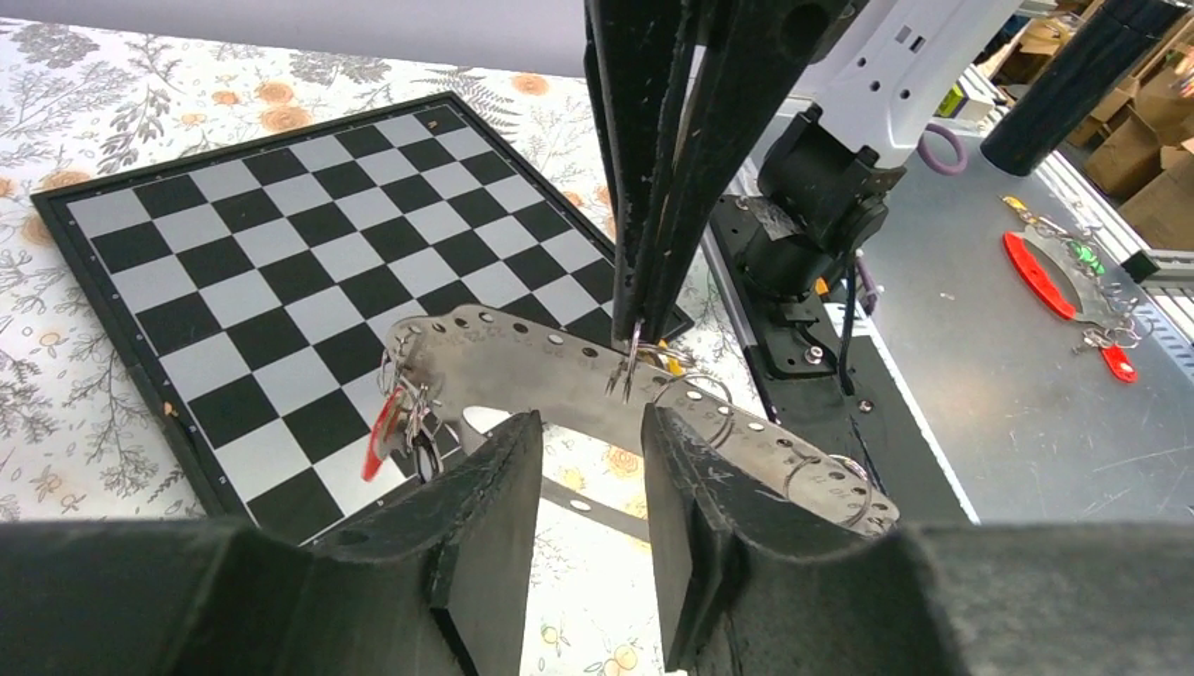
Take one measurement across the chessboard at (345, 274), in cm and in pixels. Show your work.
Real size ≈ 31.5 cm
Edges: (139, 390), (533, 170)
Size in pixels = √((533 - 139)² + (390 - 170)²) = 451 px
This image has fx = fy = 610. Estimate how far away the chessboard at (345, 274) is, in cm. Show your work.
Depth = focal length · real size / size in pixels = 610 · 31.5 / 451 = 42.6 cm
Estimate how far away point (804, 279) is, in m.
0.474
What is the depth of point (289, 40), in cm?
58.2
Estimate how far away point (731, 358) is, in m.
0.463
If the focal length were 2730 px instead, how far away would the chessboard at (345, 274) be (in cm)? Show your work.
Depth = focal length · real size / size in pixels = 2730 · 31.5 / 451 = 190.7 cm
